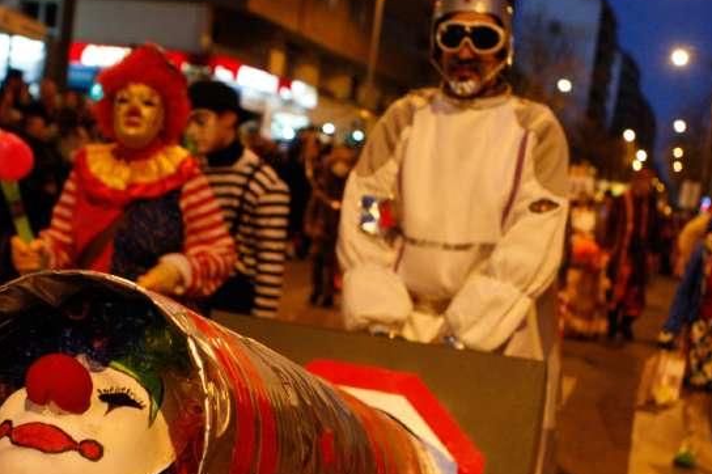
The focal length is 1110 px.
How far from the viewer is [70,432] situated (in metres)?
1.73

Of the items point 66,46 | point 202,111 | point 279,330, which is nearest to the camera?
point 279,330

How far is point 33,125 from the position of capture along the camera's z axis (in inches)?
404

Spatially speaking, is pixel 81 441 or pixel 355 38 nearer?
pixel 81 441

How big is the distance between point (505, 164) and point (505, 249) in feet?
1.04

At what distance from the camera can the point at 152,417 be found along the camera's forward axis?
1.80 m

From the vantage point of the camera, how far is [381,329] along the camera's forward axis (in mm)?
3605

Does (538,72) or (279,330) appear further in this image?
(538,72)

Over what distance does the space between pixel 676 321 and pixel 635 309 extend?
698 centimetres

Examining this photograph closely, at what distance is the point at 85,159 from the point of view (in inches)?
160

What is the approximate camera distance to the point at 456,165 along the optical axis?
3784mm

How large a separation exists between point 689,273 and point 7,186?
15.2 ft

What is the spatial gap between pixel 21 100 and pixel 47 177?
1.44m

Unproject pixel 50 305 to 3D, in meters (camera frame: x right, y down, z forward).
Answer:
(-0.53, 0.12, 1.90)

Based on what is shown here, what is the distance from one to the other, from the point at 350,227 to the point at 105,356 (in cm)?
205

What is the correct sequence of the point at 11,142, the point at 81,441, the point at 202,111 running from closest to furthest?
the point at 81,441 → the point at 11,142 → the point at 202,111

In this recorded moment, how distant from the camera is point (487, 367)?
9.65 ft

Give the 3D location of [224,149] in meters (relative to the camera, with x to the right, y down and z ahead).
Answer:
(-0.57, -0.37, 4.77)

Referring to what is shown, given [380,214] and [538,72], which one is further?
[538,72]

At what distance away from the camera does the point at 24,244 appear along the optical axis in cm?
377

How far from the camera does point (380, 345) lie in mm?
3007

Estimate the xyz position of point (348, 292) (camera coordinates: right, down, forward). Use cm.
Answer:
(-2, 19, 372)

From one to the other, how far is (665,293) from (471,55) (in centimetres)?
2125
